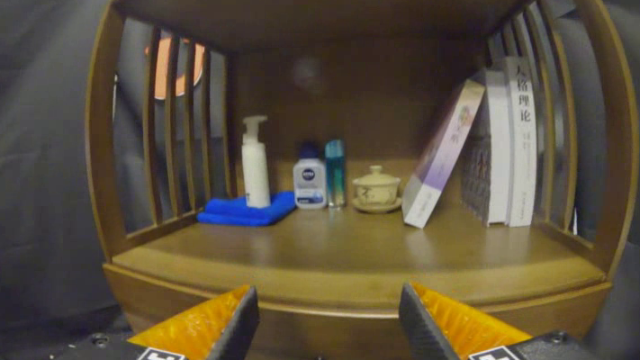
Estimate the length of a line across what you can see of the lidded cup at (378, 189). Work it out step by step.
Actual size: about 7.7 cm
Edge pixels: (353, 189), (400, 189)
Apparent size = 400 - 353 = 47 px
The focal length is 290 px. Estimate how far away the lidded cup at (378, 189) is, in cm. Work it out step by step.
Depth = focal length * actual size / apparent size = 290 * 7.7 / 47 = 47.5 cm
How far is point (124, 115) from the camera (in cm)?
93.5
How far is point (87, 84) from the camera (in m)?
0.235
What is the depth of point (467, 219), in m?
0.406
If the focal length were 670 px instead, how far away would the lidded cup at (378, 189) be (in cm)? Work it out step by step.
Depth = focal length * actual size / apparent size = 670 * 7.7 / 47 = 109.8 cm
